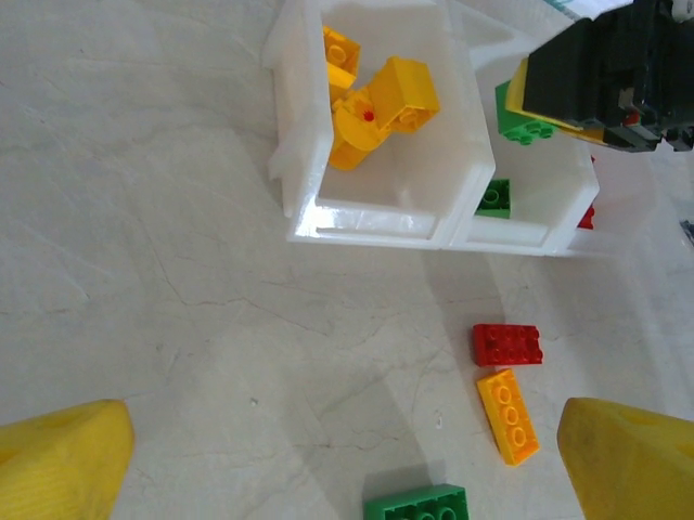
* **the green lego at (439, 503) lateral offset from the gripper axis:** Right: 61 mm.
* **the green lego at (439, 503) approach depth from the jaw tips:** 102 mm.
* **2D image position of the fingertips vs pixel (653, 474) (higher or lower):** Higher.
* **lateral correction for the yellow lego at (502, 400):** Right.
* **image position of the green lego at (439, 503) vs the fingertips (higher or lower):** Lower.
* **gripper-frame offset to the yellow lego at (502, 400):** Right: 123 mm, down: 165 mm, forward: 176 mm.
